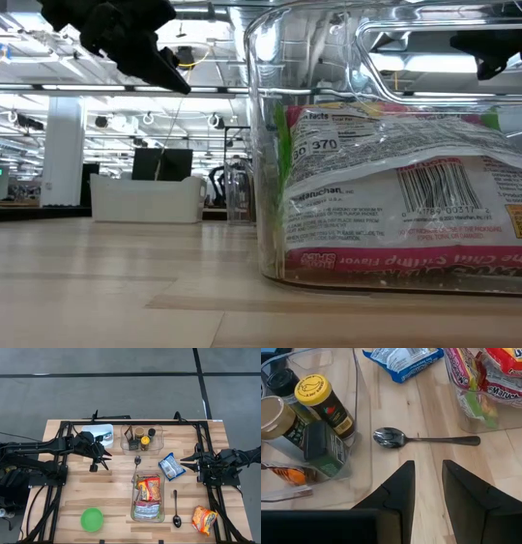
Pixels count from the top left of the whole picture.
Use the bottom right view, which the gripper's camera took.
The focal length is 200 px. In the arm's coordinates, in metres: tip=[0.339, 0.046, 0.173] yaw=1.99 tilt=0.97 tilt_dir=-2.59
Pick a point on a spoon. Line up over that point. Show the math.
Spoon: at (390, 437)
Spot straight below the gripper: (450, 529)
Error right in the image ≈ -0.079 m
Error up in the image ≈ 0.135 m
Image right, in the arm's axes = (cos(yaw), sin(yaw)) = (cos(1.99), sin(1.99)) = (-0.407, 0.913)
Image up, in the arm's axes = (-sin(yaw), cos(yaw)) = (-0.913, -0.407)
Move = error right · image right + error up · image up = -0.079 · (-0.407, 0.913) + 0.135 · (-0.913, -0.407) = (-0.091, -0.127) m
New position = tip + move = (0.339, 0.046) + (-0.091, -0.127) = (0.248, -0.081) m
Length of the move = √((-0.091)² + (-0.127)²) = 0.156 m
Lined up already (within 0.02 m)? 0.156 ≥ 0.02, so no
